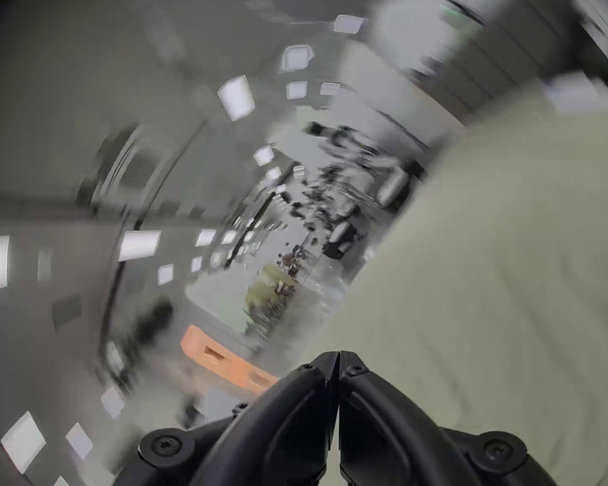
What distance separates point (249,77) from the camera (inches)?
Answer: It's 237.6 inches away.
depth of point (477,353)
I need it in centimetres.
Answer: Maybe 25.6 centimetres.
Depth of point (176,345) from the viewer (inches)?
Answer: Around 272.4 inches.
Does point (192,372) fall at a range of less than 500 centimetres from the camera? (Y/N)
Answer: N
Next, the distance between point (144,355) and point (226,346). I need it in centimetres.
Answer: Roughly 295.7 centimetres in a straight line.
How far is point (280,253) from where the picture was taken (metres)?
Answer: Estimated at 8.198 metres.
